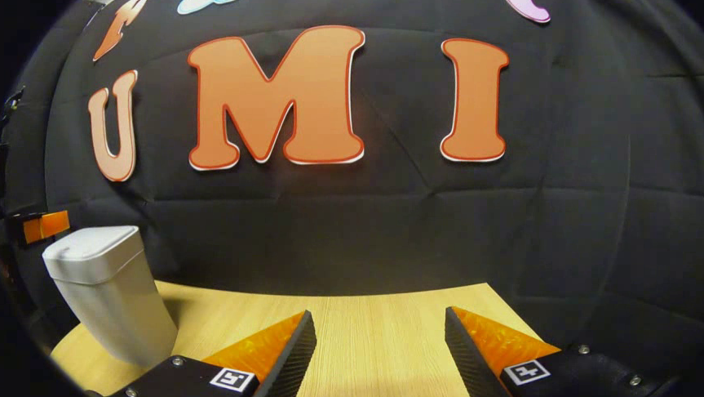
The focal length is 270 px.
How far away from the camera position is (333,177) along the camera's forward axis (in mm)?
533

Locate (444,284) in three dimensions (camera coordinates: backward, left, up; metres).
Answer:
(-0.647, -0.251, -0.268)

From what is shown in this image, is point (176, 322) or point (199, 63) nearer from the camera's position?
point (199, 63)

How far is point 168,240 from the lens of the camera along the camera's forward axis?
21.82 inches

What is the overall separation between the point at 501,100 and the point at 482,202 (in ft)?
0.92

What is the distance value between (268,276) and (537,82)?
2.886 ft

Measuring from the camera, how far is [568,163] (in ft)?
1.72

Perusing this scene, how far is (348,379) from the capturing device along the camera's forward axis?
38.4 cm

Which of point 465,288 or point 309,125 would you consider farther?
point 465,288

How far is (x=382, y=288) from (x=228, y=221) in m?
0.42

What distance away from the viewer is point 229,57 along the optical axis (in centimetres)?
43.0

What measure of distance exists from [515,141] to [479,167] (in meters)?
0.13

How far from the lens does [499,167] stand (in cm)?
53.9

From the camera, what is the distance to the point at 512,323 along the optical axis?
1.550ft

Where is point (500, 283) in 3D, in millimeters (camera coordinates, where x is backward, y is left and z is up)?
(-661, -445, -292)

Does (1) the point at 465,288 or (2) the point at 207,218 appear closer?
(2) the point at 207,218

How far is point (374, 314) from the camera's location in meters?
0.59
